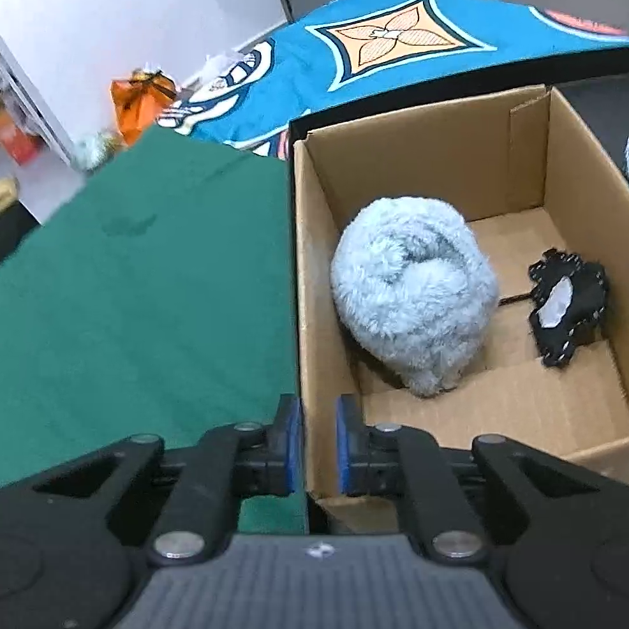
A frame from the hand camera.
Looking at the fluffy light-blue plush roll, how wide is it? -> 87 mm
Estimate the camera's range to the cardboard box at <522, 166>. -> 273 mm
